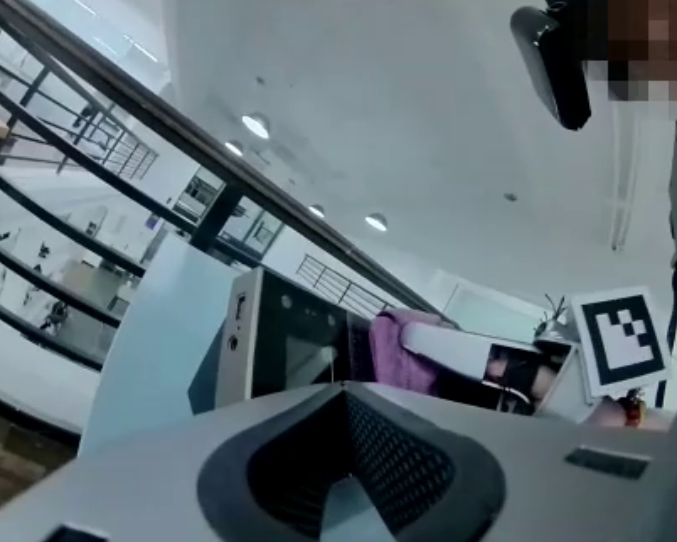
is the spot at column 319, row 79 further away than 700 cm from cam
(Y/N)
N
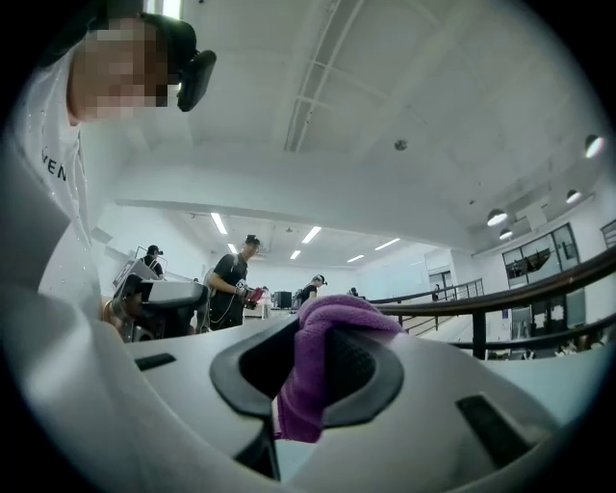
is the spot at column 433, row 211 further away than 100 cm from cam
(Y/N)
Y
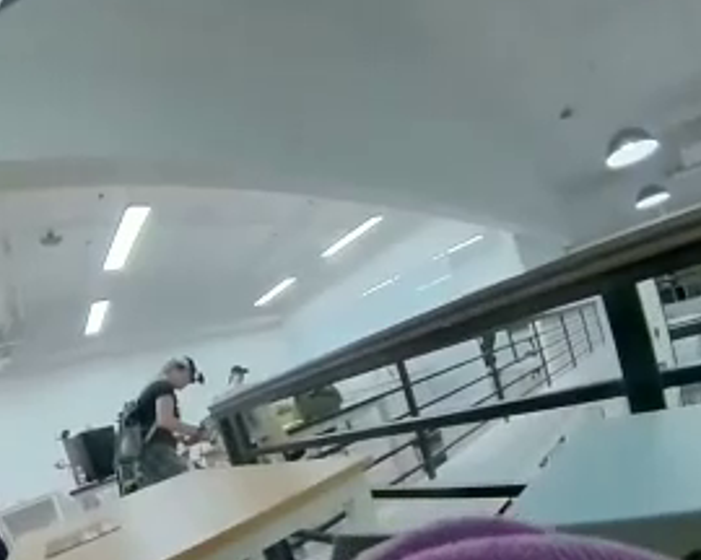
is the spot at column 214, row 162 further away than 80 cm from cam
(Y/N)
Y
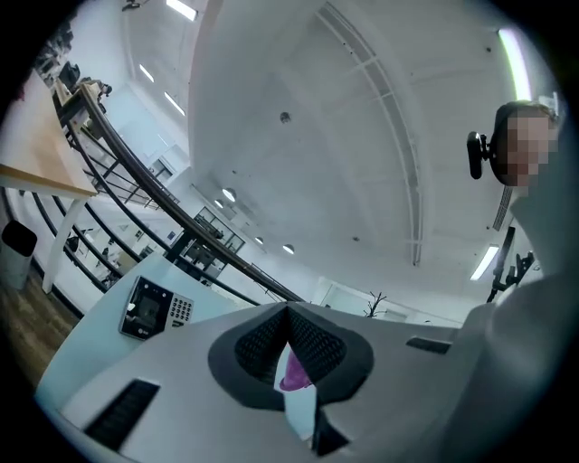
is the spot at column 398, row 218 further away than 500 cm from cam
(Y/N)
N
